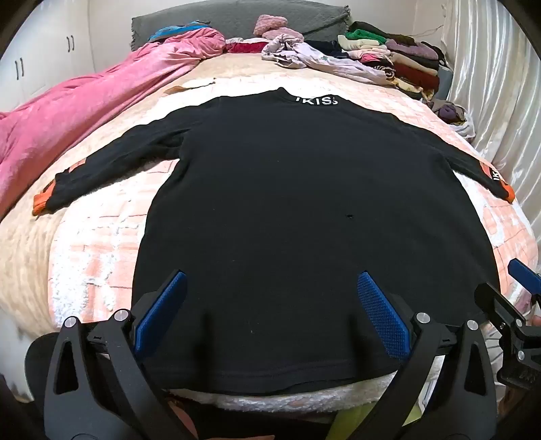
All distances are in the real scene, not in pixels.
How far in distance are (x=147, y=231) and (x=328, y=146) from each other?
0.24 m

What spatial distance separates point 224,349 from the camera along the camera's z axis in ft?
0.38

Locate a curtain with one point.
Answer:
(500,85)

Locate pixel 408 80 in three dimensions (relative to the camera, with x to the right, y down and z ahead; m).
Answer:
(1.202, -1.179, 1.220)

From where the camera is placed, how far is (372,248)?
0.17m

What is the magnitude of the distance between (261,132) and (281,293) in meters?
0.21

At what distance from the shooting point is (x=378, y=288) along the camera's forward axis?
0.09m

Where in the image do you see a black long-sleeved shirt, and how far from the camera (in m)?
[297,209], 0.187 m

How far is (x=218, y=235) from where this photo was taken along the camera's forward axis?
0.548ft

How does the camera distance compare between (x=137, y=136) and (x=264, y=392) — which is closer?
(x=264, y=392)

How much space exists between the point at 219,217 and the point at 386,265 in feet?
0.50

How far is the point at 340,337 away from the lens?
0.12 m

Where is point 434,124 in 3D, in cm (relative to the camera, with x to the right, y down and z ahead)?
(52.7, -29.2, 46.2)

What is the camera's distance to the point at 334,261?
158mm

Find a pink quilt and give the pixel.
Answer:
[77,114]

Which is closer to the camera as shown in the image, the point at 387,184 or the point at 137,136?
the point at 387,184

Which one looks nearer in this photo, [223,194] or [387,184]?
[223,194]

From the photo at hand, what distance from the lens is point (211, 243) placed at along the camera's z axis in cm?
16.2

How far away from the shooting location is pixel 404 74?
1.20 metres

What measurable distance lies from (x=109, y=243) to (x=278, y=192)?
0.18 m
